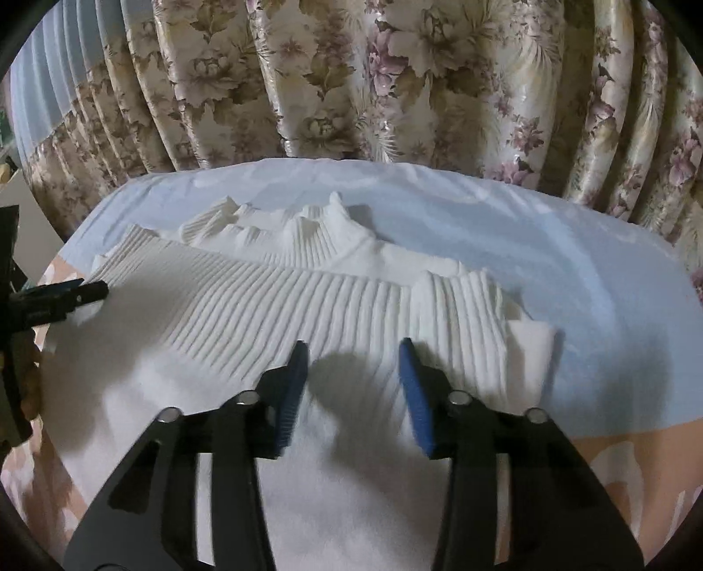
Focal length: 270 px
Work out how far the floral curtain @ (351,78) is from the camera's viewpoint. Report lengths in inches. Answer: Around 16.3 in.
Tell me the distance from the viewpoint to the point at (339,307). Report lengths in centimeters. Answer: The depth is 14.8 cm.
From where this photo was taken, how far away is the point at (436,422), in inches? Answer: Close to 2.6 in.
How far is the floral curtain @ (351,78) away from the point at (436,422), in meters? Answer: Approximately 0.549 m.
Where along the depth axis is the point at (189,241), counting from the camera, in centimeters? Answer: It's roughly 22.7 cm from the lens.
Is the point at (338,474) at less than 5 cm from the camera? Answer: no
